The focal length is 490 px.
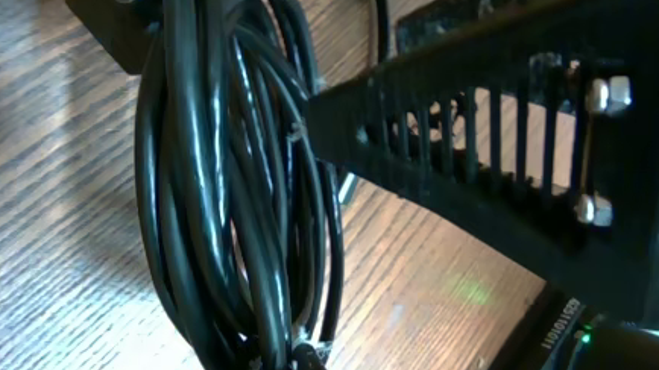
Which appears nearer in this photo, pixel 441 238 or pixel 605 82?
pixel 605 82

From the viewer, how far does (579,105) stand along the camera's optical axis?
0.088 metres

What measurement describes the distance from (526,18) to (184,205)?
67 mm

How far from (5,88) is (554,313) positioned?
338 mm

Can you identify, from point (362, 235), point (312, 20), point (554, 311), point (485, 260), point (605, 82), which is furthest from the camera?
point (554, 311)

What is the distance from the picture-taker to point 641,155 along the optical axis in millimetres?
83

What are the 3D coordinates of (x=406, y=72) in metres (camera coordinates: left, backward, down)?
(-0.016, -0.106, -0.024)

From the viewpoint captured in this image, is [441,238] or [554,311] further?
[554,311]

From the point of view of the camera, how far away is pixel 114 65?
0.447 feet

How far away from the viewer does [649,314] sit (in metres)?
0.094

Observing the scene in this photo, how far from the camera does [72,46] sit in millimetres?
128

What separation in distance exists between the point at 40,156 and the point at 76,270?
1.41 inches

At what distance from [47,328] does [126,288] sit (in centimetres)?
2.5

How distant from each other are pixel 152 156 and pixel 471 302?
0.250 m

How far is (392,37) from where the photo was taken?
0.672 ft

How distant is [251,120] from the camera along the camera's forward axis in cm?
9.9

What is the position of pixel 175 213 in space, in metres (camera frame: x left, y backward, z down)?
(0.027, -0.085, 0.005)

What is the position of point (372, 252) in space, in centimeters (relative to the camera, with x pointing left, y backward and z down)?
(-1.9, -22.8, 3.1)

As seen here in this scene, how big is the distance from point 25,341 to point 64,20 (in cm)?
9.2

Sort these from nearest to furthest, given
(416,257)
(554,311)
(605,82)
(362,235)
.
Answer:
(605,82) < (362,235) < (416,257) < (554,311)

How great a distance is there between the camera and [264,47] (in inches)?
4.55

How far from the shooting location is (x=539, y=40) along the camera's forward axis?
86mm
